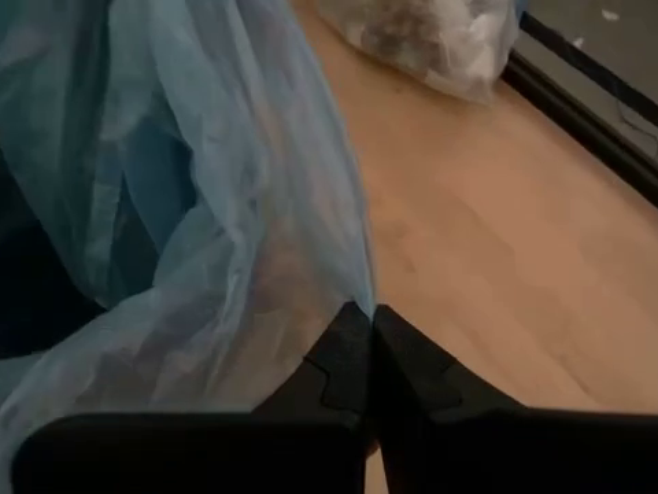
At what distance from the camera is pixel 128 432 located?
0.113 feet

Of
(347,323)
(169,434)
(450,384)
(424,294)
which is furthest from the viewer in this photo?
(424,294)

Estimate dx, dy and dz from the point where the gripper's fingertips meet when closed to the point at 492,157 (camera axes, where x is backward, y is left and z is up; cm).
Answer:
(-34.3, -15.8, 11.1)

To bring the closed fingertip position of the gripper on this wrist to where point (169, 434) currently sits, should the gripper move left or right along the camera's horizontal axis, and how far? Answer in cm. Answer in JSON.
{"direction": "left", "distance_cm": 2.2}

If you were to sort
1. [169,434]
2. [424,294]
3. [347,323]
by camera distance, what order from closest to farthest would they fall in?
[169,434], [347,323], [424,294]

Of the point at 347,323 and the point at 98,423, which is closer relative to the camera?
the point at 98,423

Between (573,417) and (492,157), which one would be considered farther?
(492,157)

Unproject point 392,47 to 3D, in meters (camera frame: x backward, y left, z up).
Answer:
(-0.453, -0.065, 0.205)

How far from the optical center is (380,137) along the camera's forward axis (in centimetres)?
45.9

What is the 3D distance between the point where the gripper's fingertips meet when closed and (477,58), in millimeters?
380

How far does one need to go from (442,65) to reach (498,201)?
14.4 centimetres

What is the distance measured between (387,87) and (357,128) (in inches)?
2.63

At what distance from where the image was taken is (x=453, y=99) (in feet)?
1.58

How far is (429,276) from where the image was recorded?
1.331 ft

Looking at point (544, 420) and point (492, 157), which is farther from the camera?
point (492, 157)

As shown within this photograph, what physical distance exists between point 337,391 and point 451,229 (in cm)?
37.9

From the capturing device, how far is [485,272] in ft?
1.33

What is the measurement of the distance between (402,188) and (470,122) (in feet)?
0.37

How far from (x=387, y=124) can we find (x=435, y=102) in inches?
2.51

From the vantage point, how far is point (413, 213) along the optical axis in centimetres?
42.9

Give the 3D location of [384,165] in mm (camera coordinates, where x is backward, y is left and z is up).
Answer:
(-448, -56, 83)

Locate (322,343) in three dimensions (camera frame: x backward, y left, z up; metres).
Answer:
(-0.081, 0.001, -0.018)

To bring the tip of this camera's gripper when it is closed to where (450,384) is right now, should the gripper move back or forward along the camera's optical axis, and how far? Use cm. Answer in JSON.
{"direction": "back", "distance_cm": 4.4}

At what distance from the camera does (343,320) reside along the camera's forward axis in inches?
3.66

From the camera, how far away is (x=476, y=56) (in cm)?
41.0

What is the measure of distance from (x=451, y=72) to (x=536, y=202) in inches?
5.96

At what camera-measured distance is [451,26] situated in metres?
0.41
